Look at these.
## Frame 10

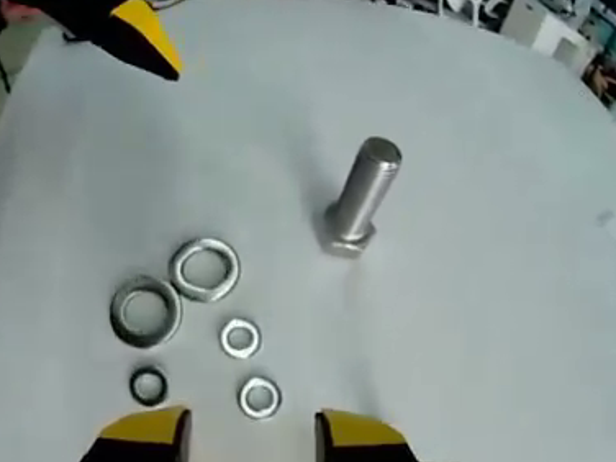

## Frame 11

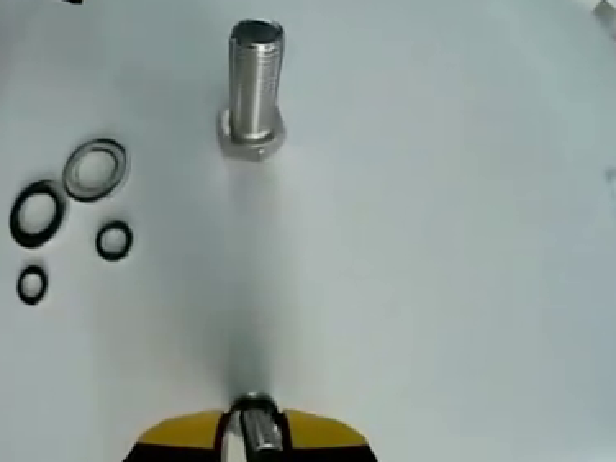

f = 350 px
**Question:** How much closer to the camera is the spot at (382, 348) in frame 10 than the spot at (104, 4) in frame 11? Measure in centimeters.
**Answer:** 2.8 centimetres

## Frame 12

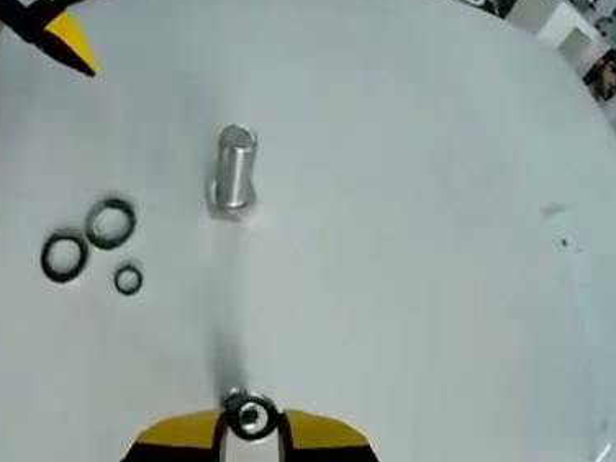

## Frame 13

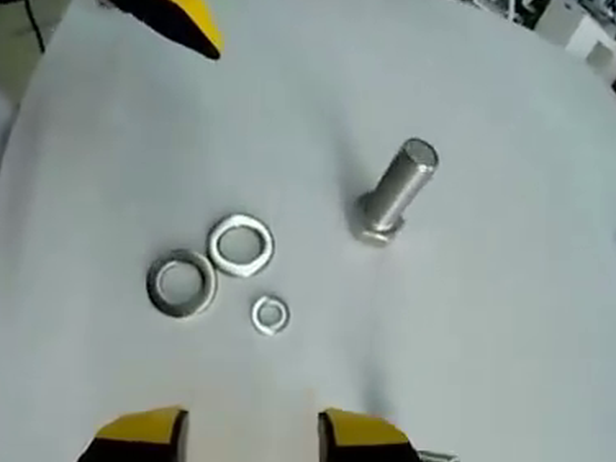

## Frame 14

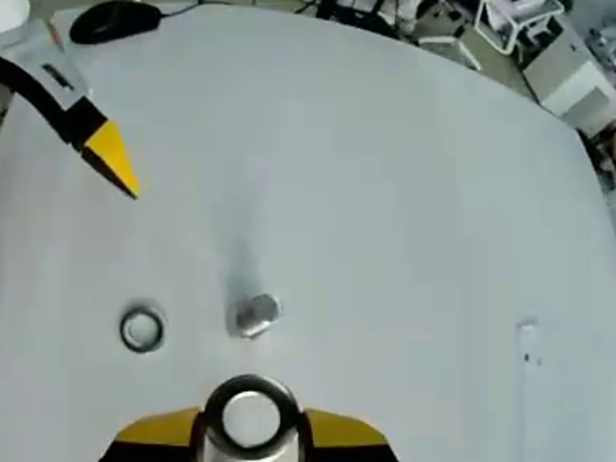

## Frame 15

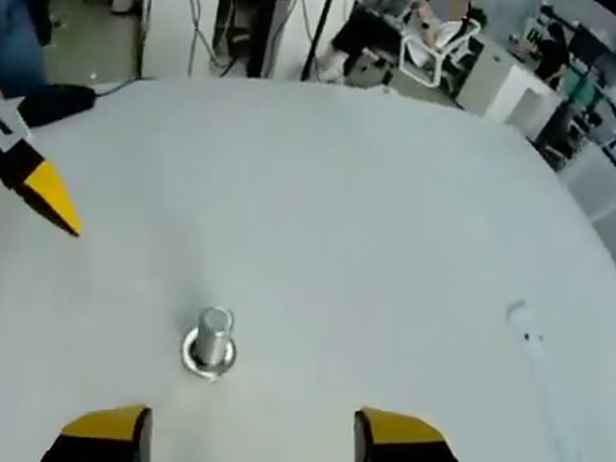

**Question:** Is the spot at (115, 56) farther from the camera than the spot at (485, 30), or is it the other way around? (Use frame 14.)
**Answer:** The spot at (485, 30)

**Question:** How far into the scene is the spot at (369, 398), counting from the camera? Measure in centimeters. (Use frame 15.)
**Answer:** Approximately 24.0 centimetres

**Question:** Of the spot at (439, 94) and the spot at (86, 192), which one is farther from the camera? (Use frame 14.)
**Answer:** The spot at (439, 94)

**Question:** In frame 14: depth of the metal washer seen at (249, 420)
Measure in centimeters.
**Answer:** Approximately 22.8 centimetres

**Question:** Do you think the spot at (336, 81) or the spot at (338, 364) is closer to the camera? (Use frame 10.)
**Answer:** The spot at (338, 364)

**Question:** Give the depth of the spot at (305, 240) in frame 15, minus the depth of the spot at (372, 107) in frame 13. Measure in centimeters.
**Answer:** 6.7 centimetres

